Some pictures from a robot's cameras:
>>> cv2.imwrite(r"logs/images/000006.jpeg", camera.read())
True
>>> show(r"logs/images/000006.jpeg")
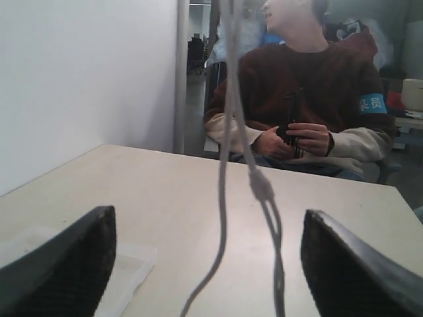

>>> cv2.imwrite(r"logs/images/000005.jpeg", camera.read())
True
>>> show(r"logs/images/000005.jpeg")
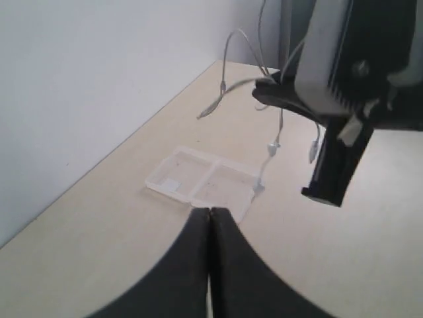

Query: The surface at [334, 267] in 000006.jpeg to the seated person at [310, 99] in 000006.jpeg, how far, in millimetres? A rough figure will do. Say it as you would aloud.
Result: One thousand thirteen millimetres
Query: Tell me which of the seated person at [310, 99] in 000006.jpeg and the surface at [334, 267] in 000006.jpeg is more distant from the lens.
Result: The seated person at [310, 99] in 000006.jpeg
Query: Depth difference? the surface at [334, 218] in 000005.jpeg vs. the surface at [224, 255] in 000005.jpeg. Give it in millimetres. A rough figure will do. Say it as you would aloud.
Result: Four hundred eight millimetres
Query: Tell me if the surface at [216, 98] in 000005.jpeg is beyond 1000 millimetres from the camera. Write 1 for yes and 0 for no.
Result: 0
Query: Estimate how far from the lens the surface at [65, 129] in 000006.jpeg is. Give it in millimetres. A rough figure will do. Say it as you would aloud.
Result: Six hundred eighty-one millimetres
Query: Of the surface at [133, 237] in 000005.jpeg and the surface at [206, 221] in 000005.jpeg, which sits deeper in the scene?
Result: The surface at [133, 237] in 000005.jpeg
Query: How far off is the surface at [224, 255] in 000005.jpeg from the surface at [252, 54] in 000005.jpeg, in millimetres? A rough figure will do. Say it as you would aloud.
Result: One thousand one hundred thirty-nine millimetres
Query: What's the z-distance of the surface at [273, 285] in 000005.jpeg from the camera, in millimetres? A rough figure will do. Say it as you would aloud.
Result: Seventy-one millimetres
